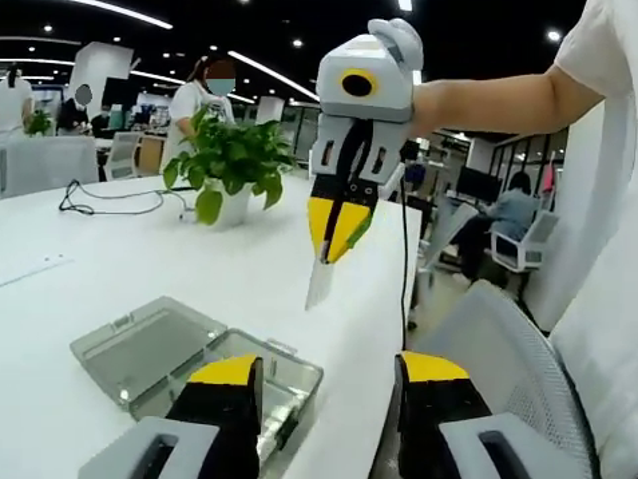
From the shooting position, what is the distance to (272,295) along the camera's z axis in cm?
46.3

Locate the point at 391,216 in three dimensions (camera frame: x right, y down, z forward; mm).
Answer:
(354, -115, 1352)

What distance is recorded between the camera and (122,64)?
3.581m

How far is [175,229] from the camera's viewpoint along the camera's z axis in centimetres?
62.7

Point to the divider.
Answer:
(317, 282)

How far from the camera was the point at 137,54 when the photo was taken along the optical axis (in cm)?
377.5

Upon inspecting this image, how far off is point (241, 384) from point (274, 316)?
335mm

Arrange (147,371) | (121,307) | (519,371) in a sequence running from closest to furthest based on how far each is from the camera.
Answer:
(519,371)
(147,371)
(121,307)

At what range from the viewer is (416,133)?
0.823 ft

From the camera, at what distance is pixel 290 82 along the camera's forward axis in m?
4.939

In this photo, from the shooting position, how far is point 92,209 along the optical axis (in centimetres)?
60.6

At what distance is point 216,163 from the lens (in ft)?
2.059

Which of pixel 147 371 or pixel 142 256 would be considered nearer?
pixel 147 371

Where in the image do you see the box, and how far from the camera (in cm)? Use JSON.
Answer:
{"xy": [158, 344], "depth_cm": 25.9}

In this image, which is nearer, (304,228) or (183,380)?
(183,380)

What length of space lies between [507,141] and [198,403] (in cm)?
633.8

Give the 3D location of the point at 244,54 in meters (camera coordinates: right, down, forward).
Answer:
(-1.413, -3.416, 4.278)

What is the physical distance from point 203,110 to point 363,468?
0.819 meters

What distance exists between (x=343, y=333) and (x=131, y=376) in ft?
0.957
